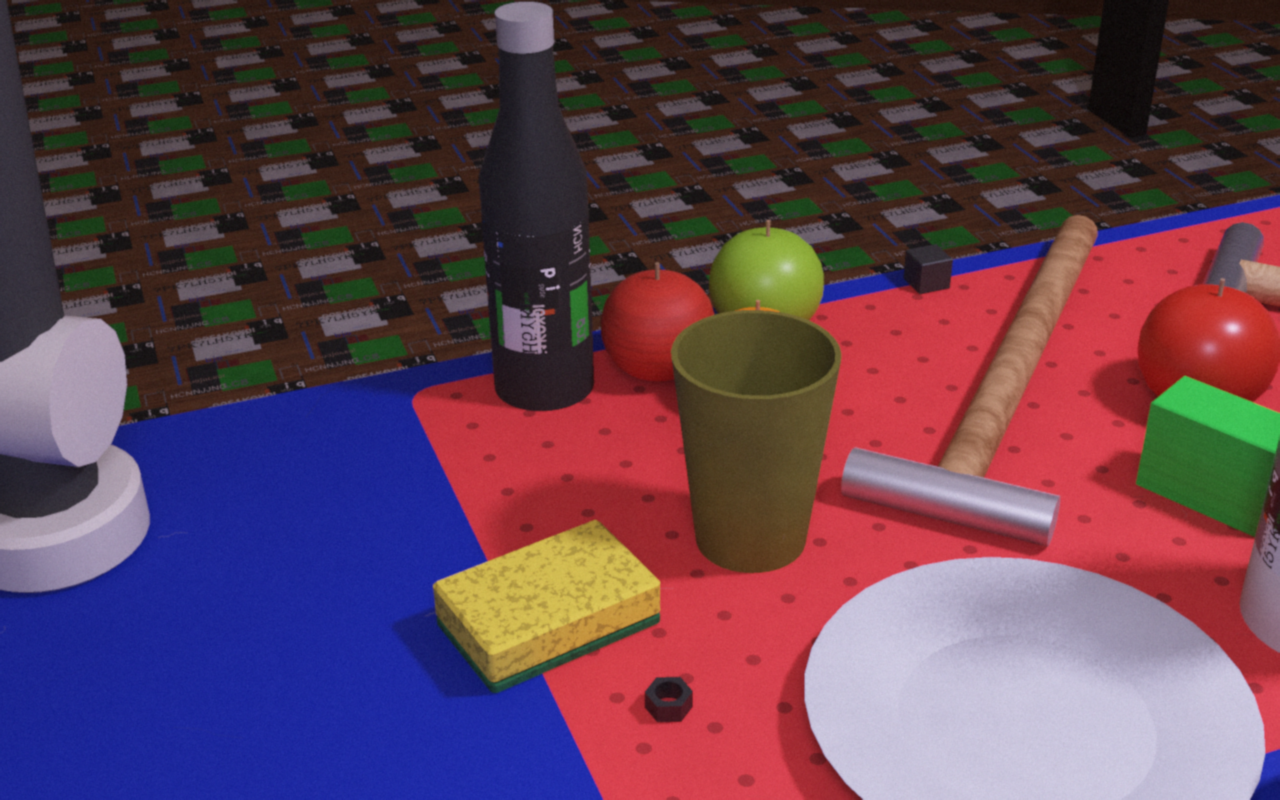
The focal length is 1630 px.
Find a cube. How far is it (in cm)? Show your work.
Position in the image: (928, 269)
Edge pixels: (904, 274), (952, 264)
Size in the image = sqrt((952 - 904)^2 + (274 - 264)^2) = 49 px
Physical size ≈ 3.1 cm
Distance from the camera = focal length * physical size / size in the image = 1630 * 3.1 / 49 = 103.1 cm
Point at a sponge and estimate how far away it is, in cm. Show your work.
Position in the image: (546, 605)
Edge pixels: (452, 643), (640, 562)
Size in the image = sqrt((640 - 452)^2 + (643 - 562)^2) = 205 px
Physical size ≈ 9.8 cm
Distance from the camera = focal length * physical size / size in the image = 1630 * 9.8 / 205 = 77.9 cm
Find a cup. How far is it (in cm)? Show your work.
Position in the image: (752, 436)
Edge pixels: (716, 564), (764, 310)
Size in the image = sqrt((764 - 716)^2 + (564 - 310)^2) = 258 px
Physical size ≈ 13.1 cm
Distance from the camera = focal length * physical size / size in the image = 1630 * 13.1 / 258 = 82.8 cm
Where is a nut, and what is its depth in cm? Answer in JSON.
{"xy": [668, 691], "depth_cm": 74.8}
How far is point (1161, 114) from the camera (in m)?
2.781
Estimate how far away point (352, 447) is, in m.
0.923
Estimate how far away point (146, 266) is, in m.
2.376
